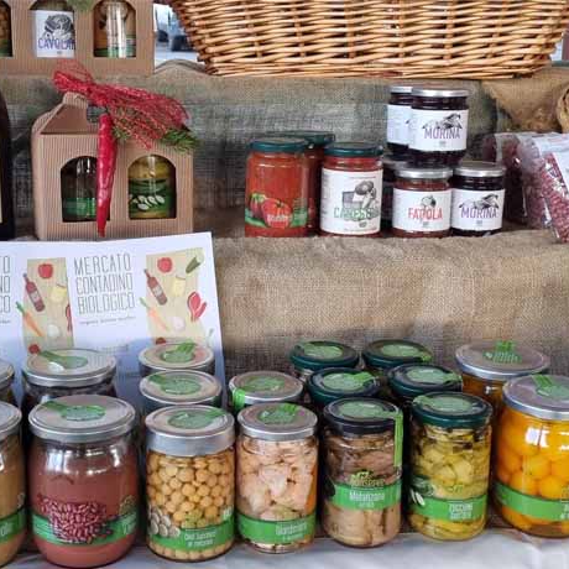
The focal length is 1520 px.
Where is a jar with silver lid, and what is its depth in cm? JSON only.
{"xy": [189, 483], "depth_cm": 129.4}
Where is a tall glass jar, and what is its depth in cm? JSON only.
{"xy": [83, 480], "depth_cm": 126.8}
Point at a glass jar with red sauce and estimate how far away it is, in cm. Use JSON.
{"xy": [276, 188], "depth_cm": 159.4}
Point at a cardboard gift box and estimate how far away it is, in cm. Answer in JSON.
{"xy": [83, 142], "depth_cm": 152.8}
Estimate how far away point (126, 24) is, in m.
1.71
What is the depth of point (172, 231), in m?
1.58
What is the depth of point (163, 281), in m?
1.51
